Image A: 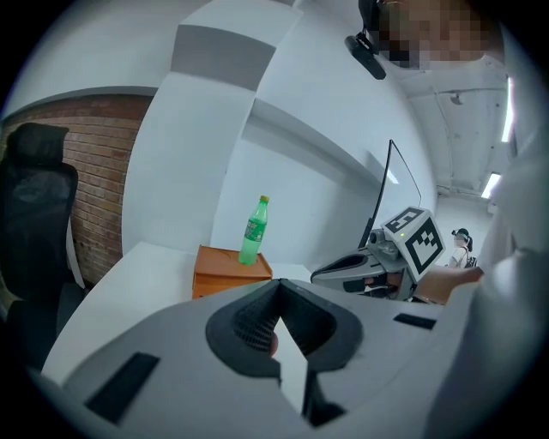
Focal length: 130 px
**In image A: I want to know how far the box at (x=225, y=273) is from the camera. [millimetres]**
341 millimeters

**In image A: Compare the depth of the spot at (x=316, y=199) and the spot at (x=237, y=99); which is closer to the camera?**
The spot at (x=237, y=99)

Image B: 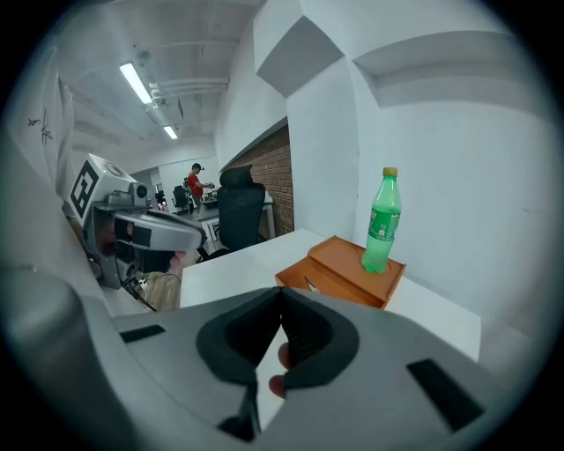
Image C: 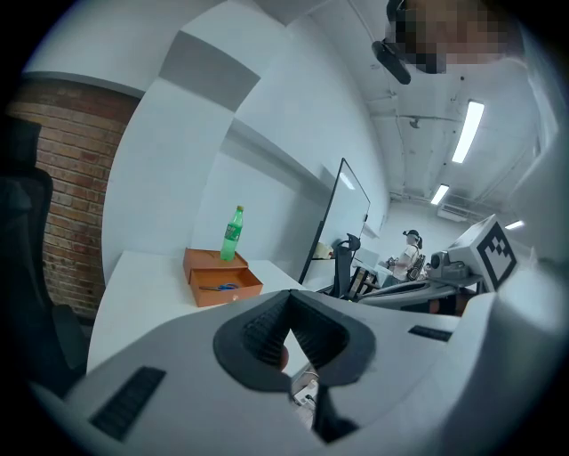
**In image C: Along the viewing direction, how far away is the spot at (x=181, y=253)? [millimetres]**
515 millimeters

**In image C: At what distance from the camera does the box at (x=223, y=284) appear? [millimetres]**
461 millimeters

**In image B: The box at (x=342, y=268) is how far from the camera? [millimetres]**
309 millimeters

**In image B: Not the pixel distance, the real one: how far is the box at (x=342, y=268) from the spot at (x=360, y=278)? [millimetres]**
54 millimeters

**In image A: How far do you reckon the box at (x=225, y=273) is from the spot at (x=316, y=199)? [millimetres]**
724 millimeters

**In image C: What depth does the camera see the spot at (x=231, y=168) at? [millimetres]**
747 millimeters

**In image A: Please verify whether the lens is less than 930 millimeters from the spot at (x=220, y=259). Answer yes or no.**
Yes

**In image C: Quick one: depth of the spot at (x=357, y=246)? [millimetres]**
1294 millimeters

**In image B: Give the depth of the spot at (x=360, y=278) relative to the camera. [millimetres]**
266 millimeters

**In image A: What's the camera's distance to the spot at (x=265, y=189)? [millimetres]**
716 millimeters

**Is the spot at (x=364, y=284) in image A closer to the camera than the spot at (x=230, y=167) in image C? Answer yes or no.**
Yes

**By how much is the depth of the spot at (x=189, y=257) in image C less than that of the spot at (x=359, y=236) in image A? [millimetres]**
712 millimeters

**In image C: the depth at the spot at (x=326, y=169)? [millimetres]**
1108 millimeters

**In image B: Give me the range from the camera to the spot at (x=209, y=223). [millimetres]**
1168 millimeters

